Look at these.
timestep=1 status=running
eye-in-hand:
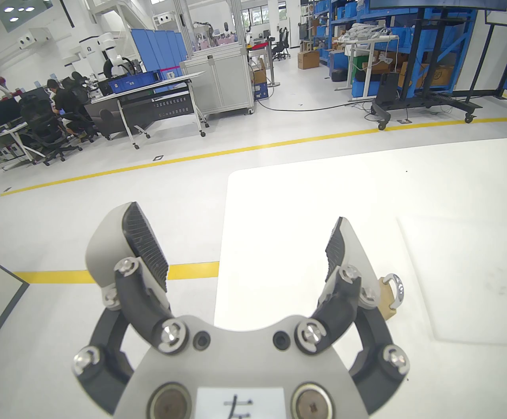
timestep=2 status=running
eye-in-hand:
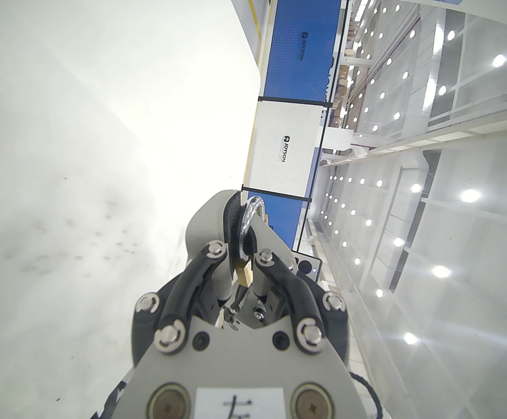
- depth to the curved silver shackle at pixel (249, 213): 0.12 metres.
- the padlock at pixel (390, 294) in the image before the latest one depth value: 0.22 metres.
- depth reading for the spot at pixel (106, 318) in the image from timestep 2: 0.21 metres.
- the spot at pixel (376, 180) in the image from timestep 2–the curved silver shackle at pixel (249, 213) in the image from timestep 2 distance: 6.66 metres.
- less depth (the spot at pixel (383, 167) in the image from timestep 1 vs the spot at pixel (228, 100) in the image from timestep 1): The spot at pixel (383, 167) in the image from timestep 1.
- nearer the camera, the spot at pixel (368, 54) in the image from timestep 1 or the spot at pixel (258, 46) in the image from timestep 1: The spot at pixel (368, 54) in the image from timestep 1.
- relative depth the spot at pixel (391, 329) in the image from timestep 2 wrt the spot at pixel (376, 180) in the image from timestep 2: -1.20 metres.
